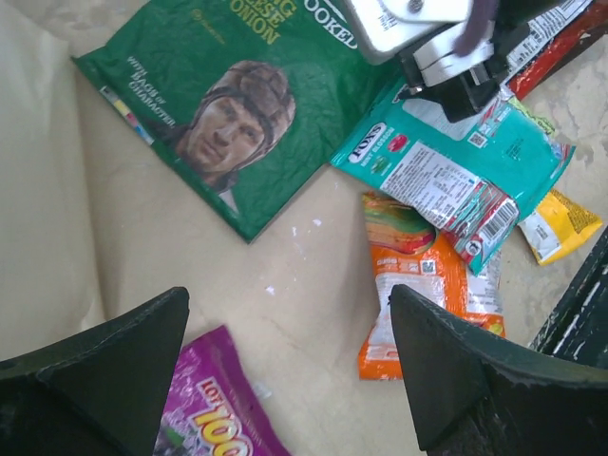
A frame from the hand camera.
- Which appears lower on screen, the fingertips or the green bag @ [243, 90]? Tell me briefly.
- In the photo, the fingertips appear lower than the green bag @ [243, 90].
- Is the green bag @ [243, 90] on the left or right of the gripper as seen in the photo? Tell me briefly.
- In this image, the green bag @ [243, 90] sits on the gripper's left.
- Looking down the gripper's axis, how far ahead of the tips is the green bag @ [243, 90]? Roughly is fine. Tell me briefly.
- The along-axis distance from the fingertips to the green bag @ [243, 90] works out to 22 centimeters.
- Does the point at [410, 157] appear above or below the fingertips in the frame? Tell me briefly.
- In the frame, the point at [410, 157] is above the fingertips.
